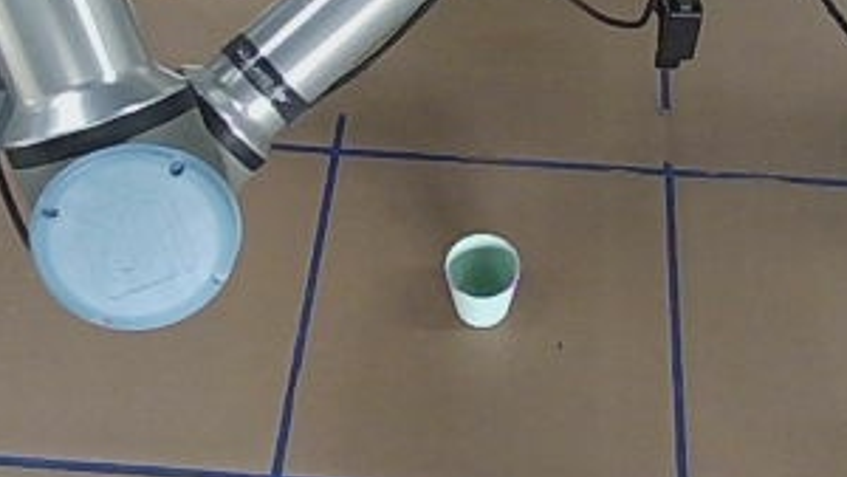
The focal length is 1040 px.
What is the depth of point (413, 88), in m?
1.308
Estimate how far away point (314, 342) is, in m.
1.112
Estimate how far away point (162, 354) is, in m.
1.099
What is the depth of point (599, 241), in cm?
118.5
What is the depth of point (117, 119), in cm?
59.7
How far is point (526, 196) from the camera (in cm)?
122.0
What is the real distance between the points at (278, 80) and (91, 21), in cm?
18.6
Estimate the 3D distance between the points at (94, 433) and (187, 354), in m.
0.119
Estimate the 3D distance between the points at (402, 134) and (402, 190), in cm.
8.3
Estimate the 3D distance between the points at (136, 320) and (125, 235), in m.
0.056
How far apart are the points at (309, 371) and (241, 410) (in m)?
0.079
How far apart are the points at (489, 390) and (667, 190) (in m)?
0.332
